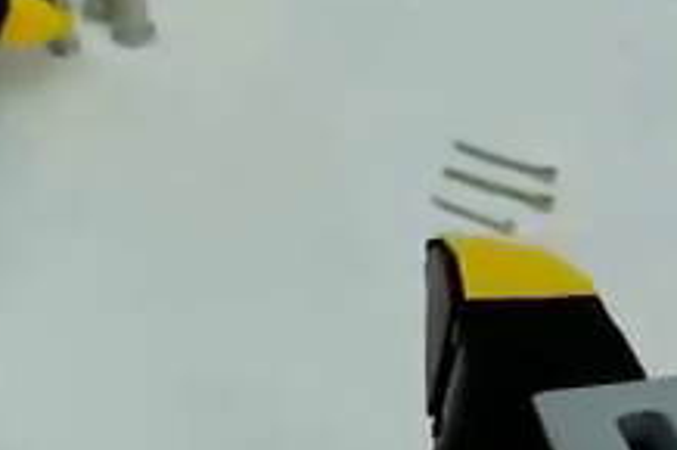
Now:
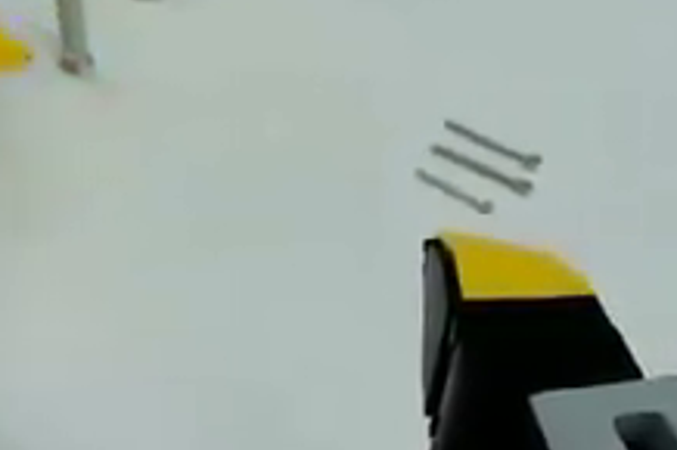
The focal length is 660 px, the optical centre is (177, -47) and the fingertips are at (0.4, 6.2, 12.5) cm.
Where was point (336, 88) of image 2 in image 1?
[335, 117]
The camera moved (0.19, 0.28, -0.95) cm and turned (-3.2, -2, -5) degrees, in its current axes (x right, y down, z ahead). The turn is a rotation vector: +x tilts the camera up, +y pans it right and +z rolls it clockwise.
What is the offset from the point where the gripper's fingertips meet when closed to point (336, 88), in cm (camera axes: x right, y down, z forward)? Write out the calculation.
Same point in image 1: (335, 117)
Lens distortion: small
With the camera's turn undone = (335, 117) rotated by (3.2, 2, 5) degrees = (344, 94)
Disparity in x = 344 − 336 = 8 px, too small to triangulate
Estimated depth ≈ 32.4 cm
Right of the camera ≈ 8.1 cm
Down from the camera ≈ 6.9 cm
From the fingertips = (right, down, depth) − fingertips = (8.1, 6.9, 32.4) − (0.4, 6.2, 12.5) = (7.7, 0.7, 19.9) cm
Between the fingers? no
